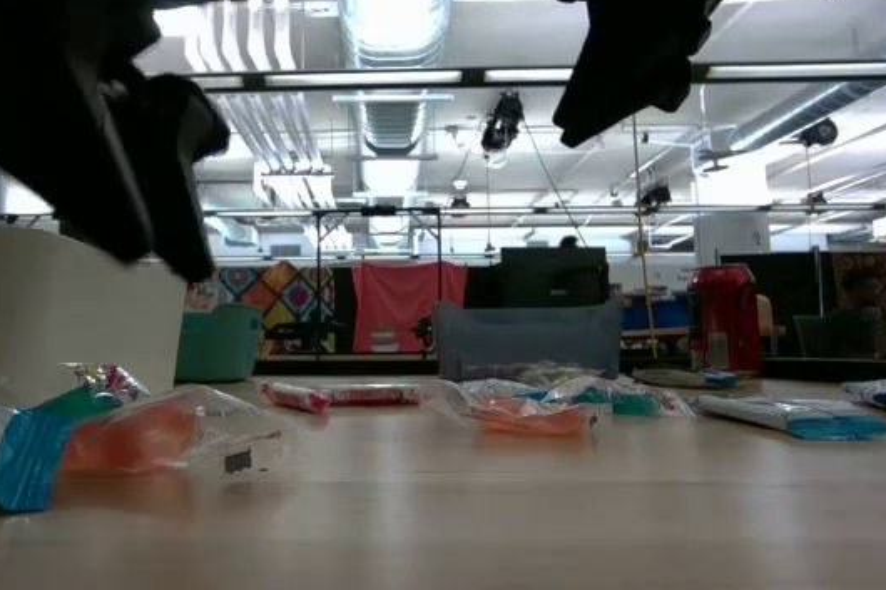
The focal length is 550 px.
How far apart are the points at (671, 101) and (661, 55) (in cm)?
3.3
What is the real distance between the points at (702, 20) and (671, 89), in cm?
5.7
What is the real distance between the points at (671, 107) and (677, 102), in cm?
0.6
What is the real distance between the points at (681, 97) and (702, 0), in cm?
9.0
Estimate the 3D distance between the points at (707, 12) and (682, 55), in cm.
5.3
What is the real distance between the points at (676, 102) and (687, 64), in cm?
2.7
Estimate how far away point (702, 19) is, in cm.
33.4
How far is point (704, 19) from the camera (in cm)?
33.6
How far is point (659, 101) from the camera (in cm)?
41.5
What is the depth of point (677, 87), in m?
0.383
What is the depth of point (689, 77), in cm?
38.2
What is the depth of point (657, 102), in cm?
41.5
